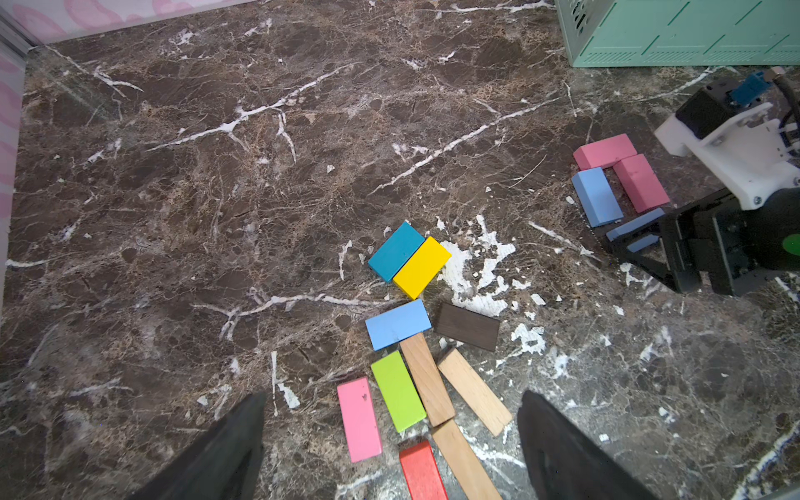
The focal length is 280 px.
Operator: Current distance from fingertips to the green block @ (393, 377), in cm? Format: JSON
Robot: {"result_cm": 17.8}
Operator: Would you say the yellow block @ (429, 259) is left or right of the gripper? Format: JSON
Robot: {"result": "right"}
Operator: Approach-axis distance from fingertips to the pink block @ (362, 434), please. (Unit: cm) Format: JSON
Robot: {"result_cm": 9.1}
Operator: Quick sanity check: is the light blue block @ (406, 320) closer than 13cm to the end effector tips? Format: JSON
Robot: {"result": false}
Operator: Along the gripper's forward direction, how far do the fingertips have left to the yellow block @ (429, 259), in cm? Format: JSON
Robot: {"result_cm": 19.5}
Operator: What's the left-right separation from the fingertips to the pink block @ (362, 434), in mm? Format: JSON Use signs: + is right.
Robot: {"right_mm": -26}
